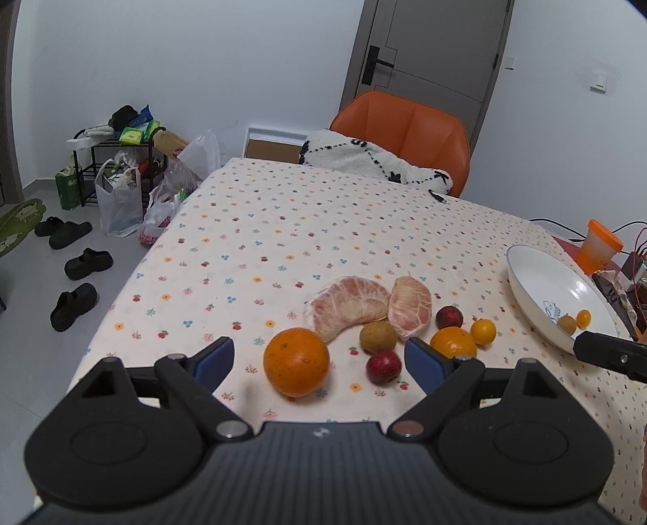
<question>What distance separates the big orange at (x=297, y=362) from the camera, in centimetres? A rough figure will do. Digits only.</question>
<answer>17</answer>
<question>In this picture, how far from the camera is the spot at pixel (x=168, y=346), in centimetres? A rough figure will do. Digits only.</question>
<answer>19</answer>
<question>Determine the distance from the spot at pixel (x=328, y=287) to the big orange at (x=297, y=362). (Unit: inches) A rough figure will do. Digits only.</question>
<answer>3</answer>
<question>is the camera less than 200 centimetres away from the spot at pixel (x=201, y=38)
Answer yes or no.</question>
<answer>Yes</answer>
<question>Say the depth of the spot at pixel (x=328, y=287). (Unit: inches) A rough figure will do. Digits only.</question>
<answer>9</answer>
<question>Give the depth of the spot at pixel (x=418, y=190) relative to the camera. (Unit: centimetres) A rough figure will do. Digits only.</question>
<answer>55</answer>
